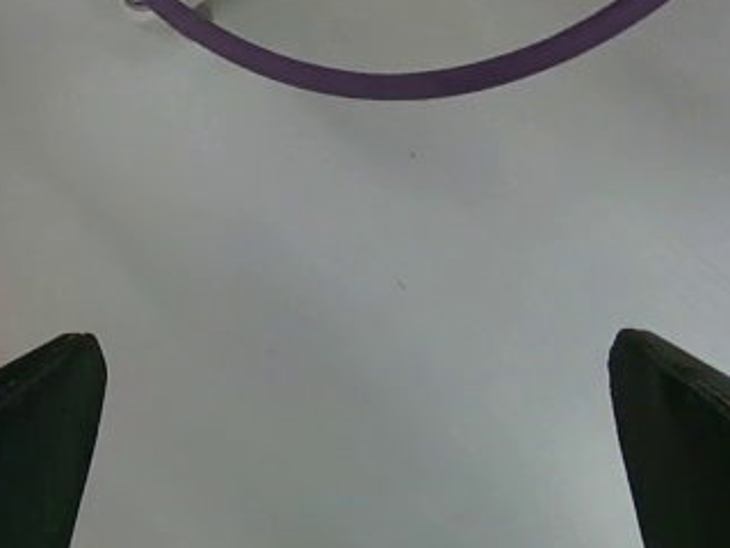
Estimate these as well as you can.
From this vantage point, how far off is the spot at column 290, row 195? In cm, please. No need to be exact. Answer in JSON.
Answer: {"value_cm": 53}
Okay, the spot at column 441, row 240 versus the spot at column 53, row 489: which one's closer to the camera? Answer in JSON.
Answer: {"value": "spot at column 53, row 489"}
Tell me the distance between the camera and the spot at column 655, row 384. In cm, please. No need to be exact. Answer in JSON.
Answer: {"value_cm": 13}
